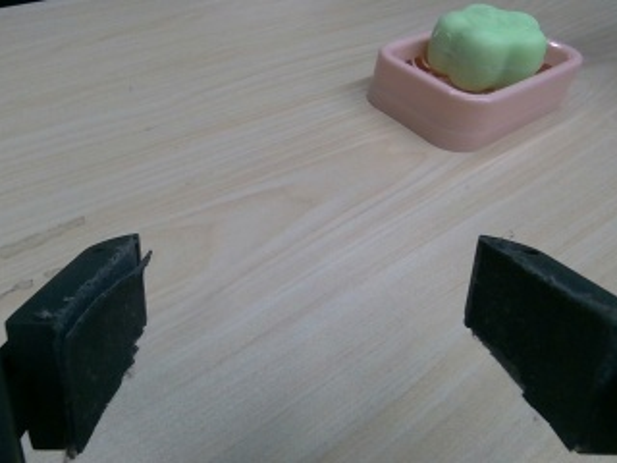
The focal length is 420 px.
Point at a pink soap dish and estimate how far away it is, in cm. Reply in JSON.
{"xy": [461, 120], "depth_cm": 23.8}
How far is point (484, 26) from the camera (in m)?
0.247
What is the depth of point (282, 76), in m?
0.306
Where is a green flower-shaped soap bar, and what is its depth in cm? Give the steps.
Position in the image: (486, 43)
Endpoints: (432, 38), (541, 61)
Size in pixels = sqrt((541 - 432)**2 + (61 - 38)**2) = 111 px
Physical size ~ 6.5 cm
Distance from the camera = focal length * physical size / size in pixels = 420 * 6.5 / 111 = 24.6 cm
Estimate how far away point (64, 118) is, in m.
0.262
